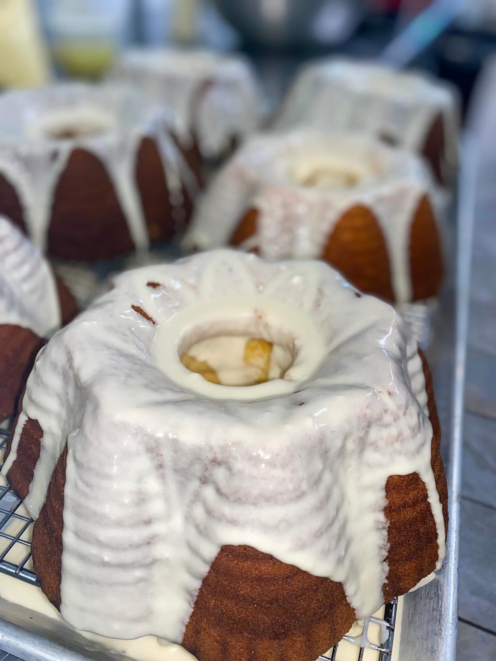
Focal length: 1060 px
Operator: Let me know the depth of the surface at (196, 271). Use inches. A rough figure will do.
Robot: Approx. 33 in
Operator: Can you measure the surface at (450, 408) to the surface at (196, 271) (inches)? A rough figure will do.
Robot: Approx. 10 in
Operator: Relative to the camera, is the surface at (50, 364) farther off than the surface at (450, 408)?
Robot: No
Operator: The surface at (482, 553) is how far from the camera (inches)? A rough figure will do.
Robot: Approx. 33 in
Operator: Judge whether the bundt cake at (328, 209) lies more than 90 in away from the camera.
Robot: No
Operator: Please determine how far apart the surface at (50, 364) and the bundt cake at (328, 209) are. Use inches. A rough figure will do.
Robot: Approx. 14 in
